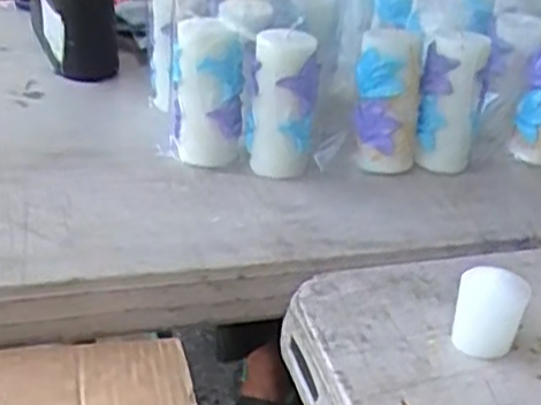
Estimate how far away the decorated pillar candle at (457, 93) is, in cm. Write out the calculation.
Endpoints: (461, 30), (434, 172)
Actual size ≈ 11.7 cm
Apparent size = √((461 - 434)² + (172 - 30)²) = 145 px
Focal length ≈ 800 px
Distance = focal length × actual size / apparent size = 800 × 11.7 / 145 = 64.6 cm
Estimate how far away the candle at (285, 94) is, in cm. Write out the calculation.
Endpoints: (288, 28), (280, 178)
Actual size ≈ 11.6 cm
Apparent size = √((288 - 280)² + (178 - 28)²) = 150 px
Distance = focal length × actual size / apparent size = 800 × 11.6 / 150 = 61.9 cm
